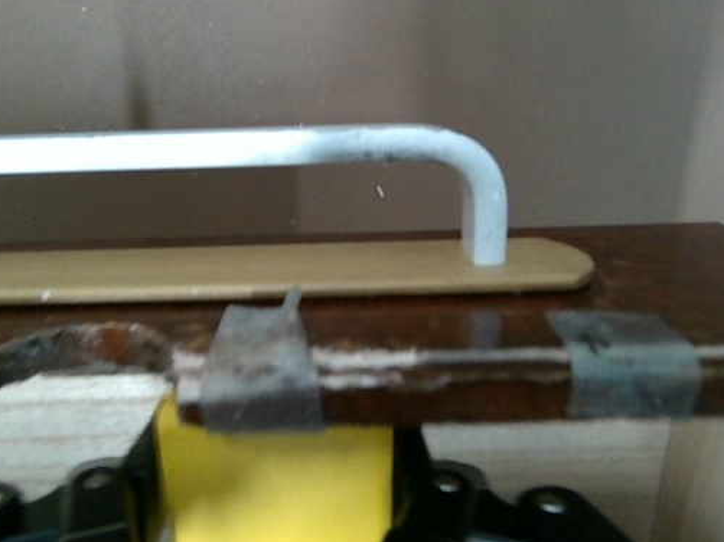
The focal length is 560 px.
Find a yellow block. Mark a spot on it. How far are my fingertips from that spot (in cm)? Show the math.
Where the fingertips would meet: at (291, 431), depth ≈ 16.4 cm
Yellow block: at (258, 500), depth ≈ 12.1 cm
Forward = object depth - fingertip depth = 12.1 - 16.4 = -4.3 cm
Right of the fingertips ≈ -0.4 cm
Down from the fingertips ≈ 0.0 cm
Distance = sqrt(forward^2 + right^2 + down^2) = sqrt((-4.3)^2 + (-0.4)^2 + 0.0^2) = 4.3 cm
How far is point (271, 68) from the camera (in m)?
0.260
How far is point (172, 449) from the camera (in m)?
0.121
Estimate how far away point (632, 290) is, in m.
0.119
